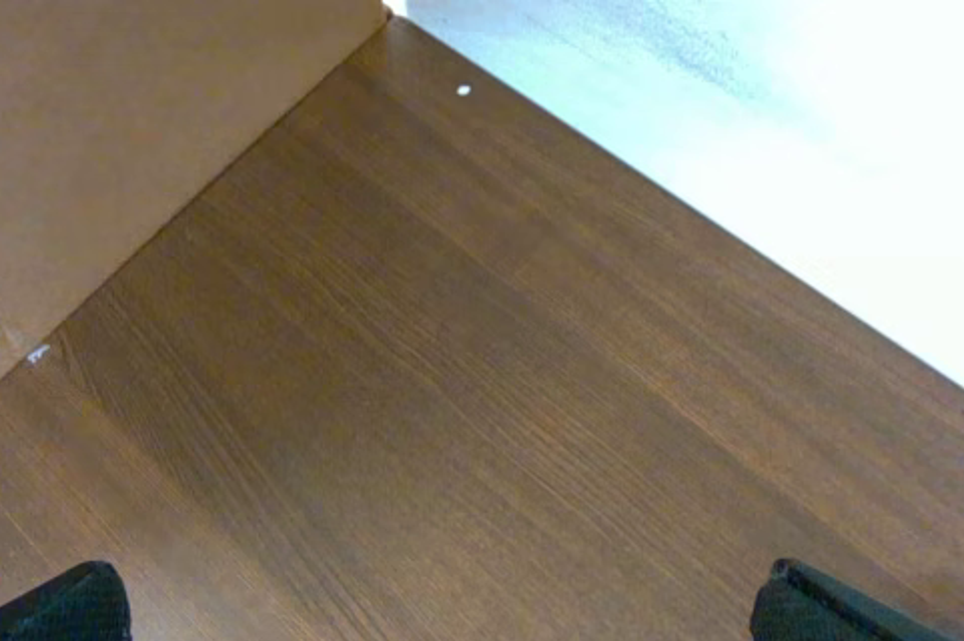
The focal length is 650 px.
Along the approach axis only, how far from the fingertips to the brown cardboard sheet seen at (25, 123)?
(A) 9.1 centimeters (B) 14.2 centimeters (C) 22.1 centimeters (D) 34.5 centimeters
(D) 34.5 centimeters
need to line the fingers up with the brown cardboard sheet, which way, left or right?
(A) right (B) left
(B) left
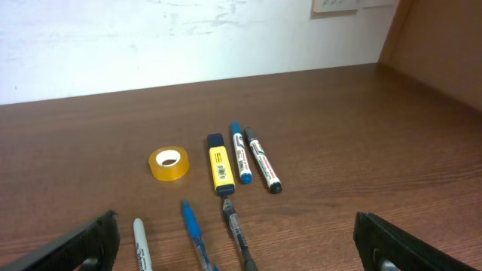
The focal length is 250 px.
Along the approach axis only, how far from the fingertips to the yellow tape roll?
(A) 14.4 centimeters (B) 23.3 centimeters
(B) 23.3 centimeters
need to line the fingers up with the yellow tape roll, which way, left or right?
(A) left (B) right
(A) left
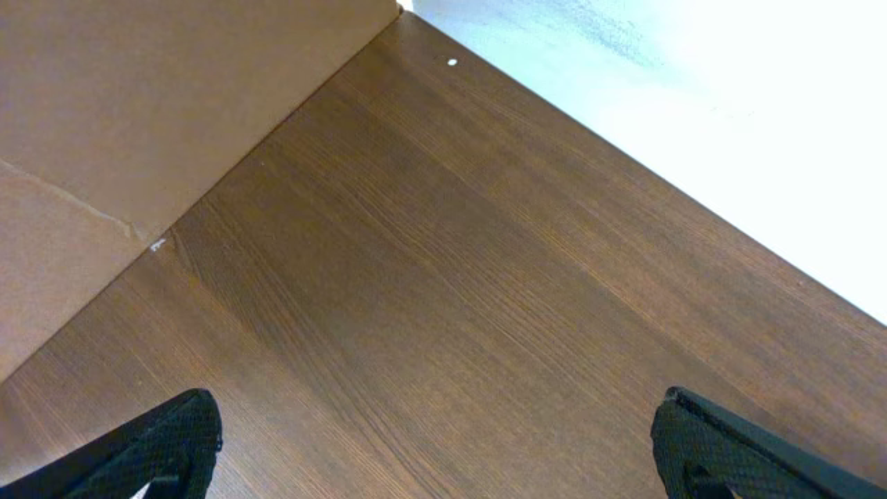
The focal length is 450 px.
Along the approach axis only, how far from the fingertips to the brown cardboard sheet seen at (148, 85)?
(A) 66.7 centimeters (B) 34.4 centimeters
(B) 34.4 centimeters
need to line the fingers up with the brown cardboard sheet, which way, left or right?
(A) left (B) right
(A) left
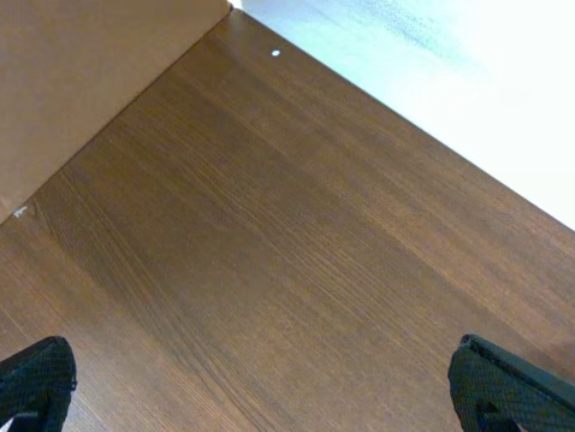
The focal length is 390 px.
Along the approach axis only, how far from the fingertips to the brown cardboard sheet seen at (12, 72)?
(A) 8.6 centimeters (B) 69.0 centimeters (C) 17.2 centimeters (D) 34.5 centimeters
(D) 34.5 centimeters
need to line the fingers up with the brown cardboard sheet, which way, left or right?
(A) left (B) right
(A) left
